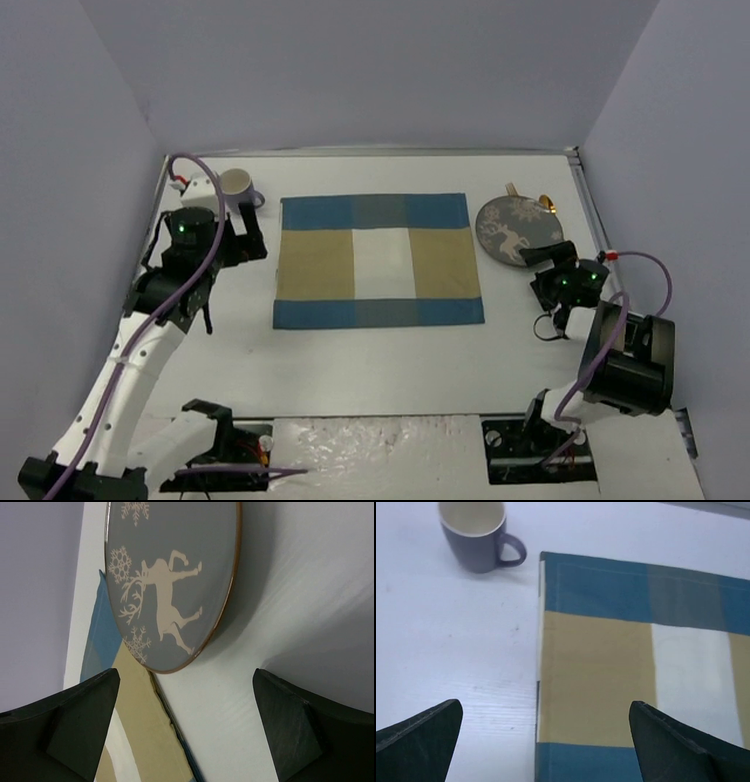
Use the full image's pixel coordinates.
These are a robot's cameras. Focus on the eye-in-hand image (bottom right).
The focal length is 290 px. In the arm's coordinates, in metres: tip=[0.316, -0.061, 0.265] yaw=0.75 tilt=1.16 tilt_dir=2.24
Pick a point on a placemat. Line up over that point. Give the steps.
Placemat: at (639, 661)
Going straight down, the gripper lands at: (519, 732)
Offset right in the picture ≈ 0.177 m
Offset up in the picture ≈ 0.108 m
Picture right, in the arm's axes = (cos(yaw), sin(yaw)) = (cos(0.75), sin(0.75)) = (0.732, 0.682)
Picture up, in the arm's axes = (-sin(yaw), cos(yaw)) = (-0.682, 0.732)
Move = offset right × picture right + offset up × picture up = 0.177 × (0.732, 0.682) + 0.108 × (-0.682, 0.732) = (0.056, 0.200) m
Target = tip + move = (0.316, -0.061) + (0.056, 0.200) = (0.372, 0.139) m
Distance to move = √(0.056² + 0.200²) = 0.208 m
Lined up before the move (within 0.02 m)? 0.208 ≥ 0.02, so no
